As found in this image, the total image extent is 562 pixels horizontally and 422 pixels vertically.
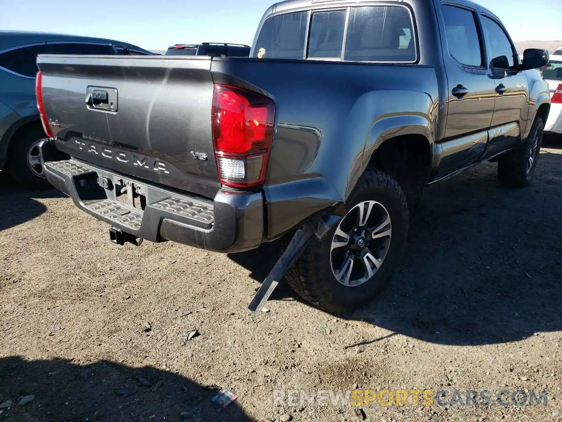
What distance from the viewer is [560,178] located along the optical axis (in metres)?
5.88

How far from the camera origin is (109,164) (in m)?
2.64

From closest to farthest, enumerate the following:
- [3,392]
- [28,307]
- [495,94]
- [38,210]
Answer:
[3,392] < [28,307] < [495,94] < [38,210]

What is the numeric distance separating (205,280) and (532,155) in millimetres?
4426

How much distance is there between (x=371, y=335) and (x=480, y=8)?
3174 millimetres

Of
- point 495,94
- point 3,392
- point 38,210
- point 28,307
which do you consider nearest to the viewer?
point 3,392

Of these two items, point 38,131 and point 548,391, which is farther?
point 38,131

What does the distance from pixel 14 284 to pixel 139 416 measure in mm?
1772

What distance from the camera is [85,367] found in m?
2.35

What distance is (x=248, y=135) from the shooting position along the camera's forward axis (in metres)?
1.93

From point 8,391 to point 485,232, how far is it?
386 centimetres

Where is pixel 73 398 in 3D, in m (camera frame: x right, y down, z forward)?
(-1.01, 0.91, 2.13)

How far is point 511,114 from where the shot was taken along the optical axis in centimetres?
433

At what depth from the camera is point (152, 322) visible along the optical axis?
275 centimetres

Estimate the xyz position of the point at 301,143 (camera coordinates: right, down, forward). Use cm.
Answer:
(10, -32, 211)

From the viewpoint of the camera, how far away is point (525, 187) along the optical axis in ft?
18.0

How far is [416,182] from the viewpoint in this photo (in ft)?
10.8

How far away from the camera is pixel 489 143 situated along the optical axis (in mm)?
4051

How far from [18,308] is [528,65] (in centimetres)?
484

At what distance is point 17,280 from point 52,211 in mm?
1485

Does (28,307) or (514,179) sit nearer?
(28,307)

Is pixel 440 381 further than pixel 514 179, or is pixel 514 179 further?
pixel 514 179

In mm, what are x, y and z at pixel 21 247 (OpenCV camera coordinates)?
(-2232, 310, 3770)
